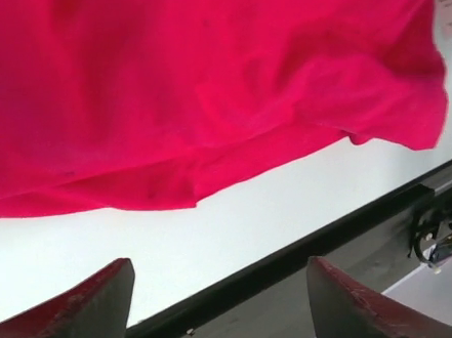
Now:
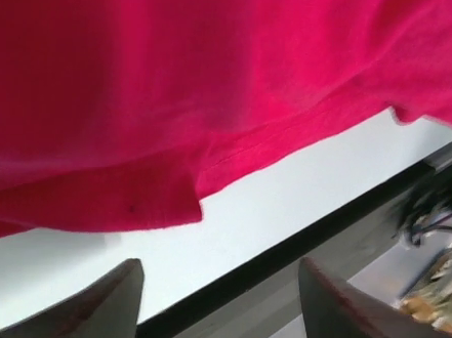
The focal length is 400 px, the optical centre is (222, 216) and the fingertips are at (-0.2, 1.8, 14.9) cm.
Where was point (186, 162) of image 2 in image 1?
[184, 170]
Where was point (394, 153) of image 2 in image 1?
[374, 172]
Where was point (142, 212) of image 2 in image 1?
[160, 200]
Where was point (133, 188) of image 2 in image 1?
[153, 185]
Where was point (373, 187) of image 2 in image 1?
[366, 204]
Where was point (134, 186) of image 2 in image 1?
[154, 184]
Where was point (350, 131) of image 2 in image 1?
[317, 154]
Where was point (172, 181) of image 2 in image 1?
[176, 181]
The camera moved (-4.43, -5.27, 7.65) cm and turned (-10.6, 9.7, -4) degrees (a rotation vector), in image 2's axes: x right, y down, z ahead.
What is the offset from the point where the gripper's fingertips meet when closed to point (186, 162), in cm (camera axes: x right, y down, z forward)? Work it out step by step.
In image 1: (184, 170)
Lens distortion: small
Without the rotation = (184, 170) rotated by (10.6, -9.7, 4) degrees = (117, 84)
Parallax in y = 84 - 162 = -78 px
Pixels from centre = 84 - 216 = -132 px
Depth = (focal length × move down - pixels from centre × move ahead) / parallax = (400 × (-5.27) - (-132) × 7.65) / (-78) = (-2108 - (-1009.8)) / (-78) = -1098.2 / (-78) = 14.1 cm
Right of the camera = (x - centre x) × depth / focal length = (186 - 222) × 14.1 / 400 = -1.3 cm
Down from the camera = (y - centre y) × depth / focal length = (162 - 216) × 14.1 / 400 = -1.9 cm
From the fingertips = (right, down, depth) - fingertips = (-1.3, -1.9, 14.1) - (-0.2, 1.8, 14.9) = (-1.1, -3.7, -0.8) cm
Between the fingers? no
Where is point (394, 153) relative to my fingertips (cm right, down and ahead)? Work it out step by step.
In image 1: (374, 172)
Lens distortion: small
Without the rotation = (374, 172) rotated by (10.6, -9.7, 4) degrees = (309, 107)
Parallax in x = 309 - 394 = -85 px
Pixels from centre = 309 - 222 = 87 px
Depth = (focal length × move right - pixels from centre × move ahead) / parallax = (400 × (-4.43) - 87 × 7.65) / (-85) = (-1772 - 665.55) / (-85) = -2437.55 / (-85) = 28.7 cm
Right of the camera = (x - centre x) × depth / focal length = (394 - 222) × 28.7 / 400 = 12.3 cm
Down from the camera = (y - centre y) × depth / focal length = (153 - 216) × 28.7 / 400 = -4.5 cm
From the fingertips = (right, down, depth) - fingertips = (12.3, -4.5, 28.7) - (-0.2, 1.8, 14.9) = (12.5, -6.3, 13.8) cm
Between the fingers? no
